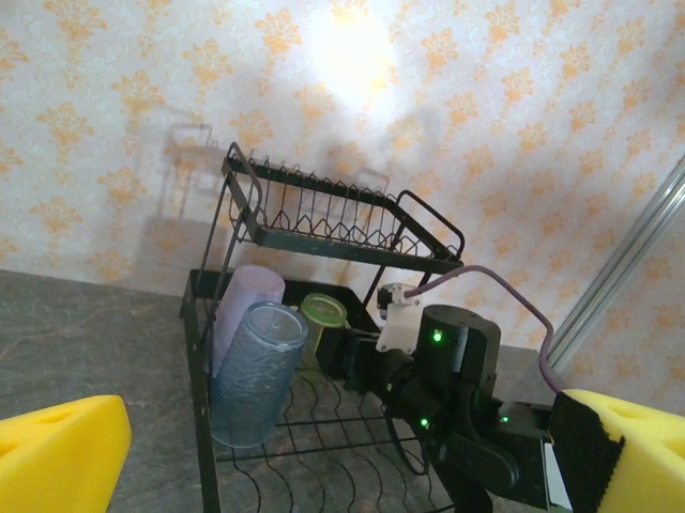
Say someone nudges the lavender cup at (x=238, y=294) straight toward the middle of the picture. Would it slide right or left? right
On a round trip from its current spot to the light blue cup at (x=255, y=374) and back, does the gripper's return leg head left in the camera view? no
